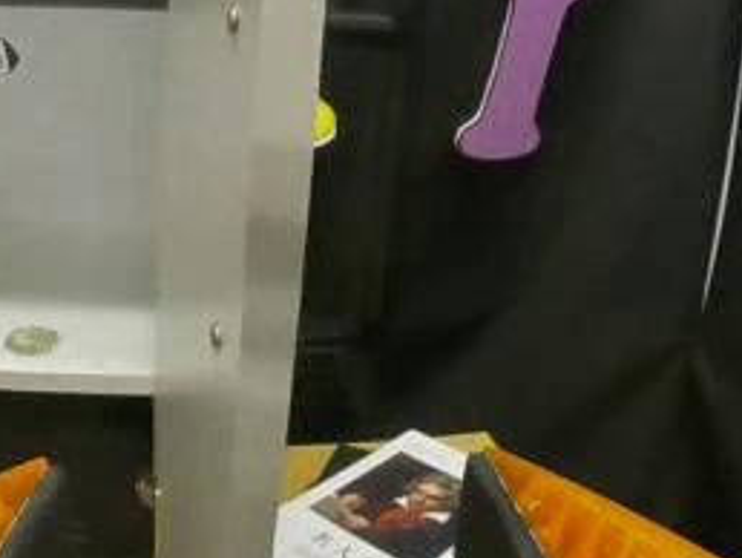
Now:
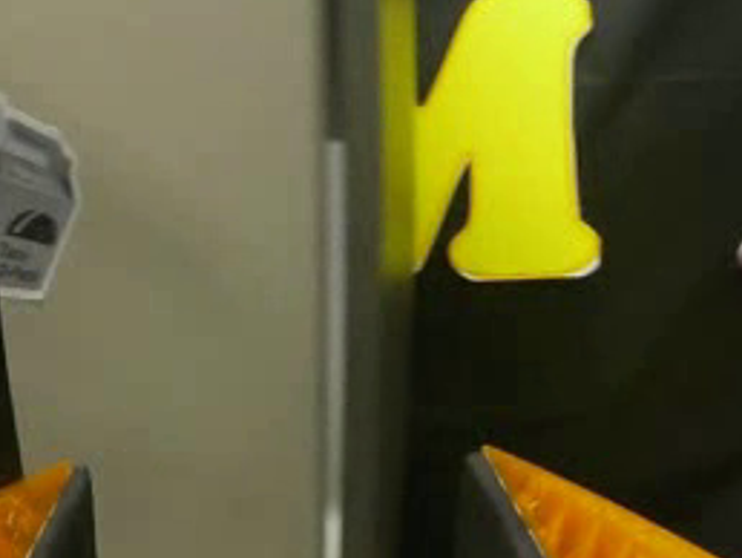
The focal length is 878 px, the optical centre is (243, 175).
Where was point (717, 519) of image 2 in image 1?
[451, 383]
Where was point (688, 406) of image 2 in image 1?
[413, 275]
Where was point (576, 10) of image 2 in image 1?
out of view
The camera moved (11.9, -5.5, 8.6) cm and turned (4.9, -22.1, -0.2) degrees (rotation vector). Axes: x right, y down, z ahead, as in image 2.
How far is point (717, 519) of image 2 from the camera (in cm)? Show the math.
Same point in image 1: (451, 383)
Lens distortion: too large to triangulate
Estimated depth ≈ 83.4 cm
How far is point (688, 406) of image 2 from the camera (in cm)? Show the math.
Same point in image 1: (413, 275)
Lens distortion: too large to triangulate
Estimated depth ≈ 82.3 cm
